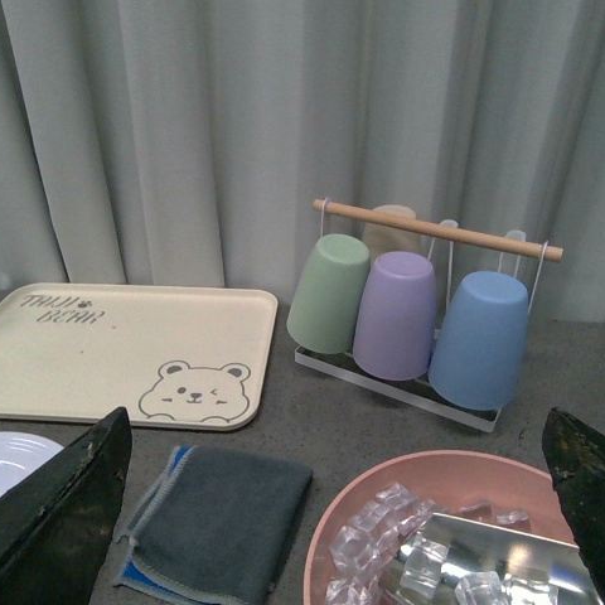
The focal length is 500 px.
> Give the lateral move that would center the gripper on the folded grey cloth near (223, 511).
That's 5.7 centimetres left.
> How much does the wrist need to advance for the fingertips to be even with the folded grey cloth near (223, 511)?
18.6 centimetres from the fingertips.
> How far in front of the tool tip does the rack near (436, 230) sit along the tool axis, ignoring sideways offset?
Approx. 40.3 centimetres.
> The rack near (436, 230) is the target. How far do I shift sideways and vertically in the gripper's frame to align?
Go 14.4 centimetres right and 11.5 centimetres down.
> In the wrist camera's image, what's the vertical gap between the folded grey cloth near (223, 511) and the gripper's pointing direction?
26.7 centimetres down.
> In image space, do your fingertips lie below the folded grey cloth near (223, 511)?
No.
